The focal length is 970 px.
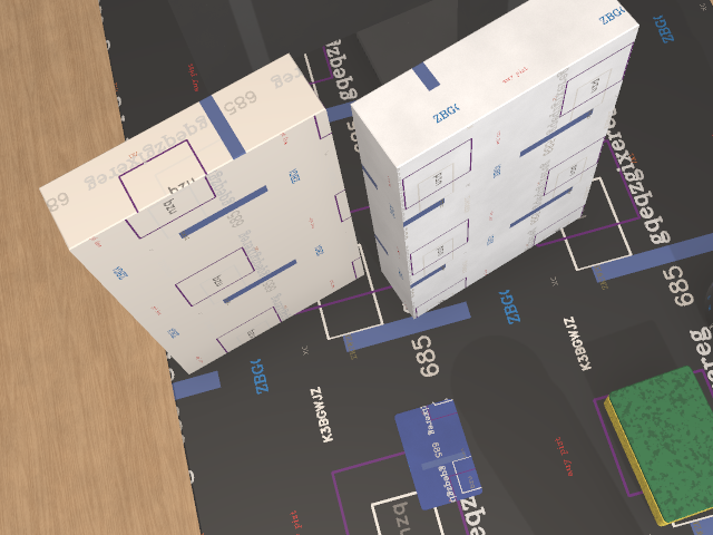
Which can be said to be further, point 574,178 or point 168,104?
point 168,104

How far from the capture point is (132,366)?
188.6 cm

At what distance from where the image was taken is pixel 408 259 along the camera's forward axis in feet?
2.45

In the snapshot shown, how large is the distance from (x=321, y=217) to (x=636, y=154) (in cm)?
34.6

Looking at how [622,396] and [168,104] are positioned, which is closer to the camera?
[622,396]

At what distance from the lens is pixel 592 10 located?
63.2 centimetres

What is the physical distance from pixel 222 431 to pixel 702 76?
57.2 cm

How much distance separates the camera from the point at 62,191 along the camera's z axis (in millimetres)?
620

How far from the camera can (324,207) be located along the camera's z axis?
74.4 cm

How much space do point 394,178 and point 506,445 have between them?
12.39 inches

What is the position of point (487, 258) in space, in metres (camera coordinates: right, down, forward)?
(0.115, -0.008, 0.853)

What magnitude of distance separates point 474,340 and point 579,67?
314mm

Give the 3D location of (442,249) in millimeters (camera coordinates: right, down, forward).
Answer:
(69, -15, 771)

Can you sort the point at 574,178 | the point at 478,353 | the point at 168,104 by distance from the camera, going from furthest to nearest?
the point at 168,104, the point at 478,353, the point at 574,178

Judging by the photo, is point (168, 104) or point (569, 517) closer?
point (569, 517)

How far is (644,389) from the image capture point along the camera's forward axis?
0.81 metres

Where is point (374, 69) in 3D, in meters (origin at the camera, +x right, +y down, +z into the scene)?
(0.019, -0.199, 0.975)

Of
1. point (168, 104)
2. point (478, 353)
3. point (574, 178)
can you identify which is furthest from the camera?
point (168, 104)

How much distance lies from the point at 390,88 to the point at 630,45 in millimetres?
164

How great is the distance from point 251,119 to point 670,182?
1.511 feet

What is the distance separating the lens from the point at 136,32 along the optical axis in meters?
1.03

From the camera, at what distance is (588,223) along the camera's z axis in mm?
903

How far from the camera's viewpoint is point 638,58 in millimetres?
962
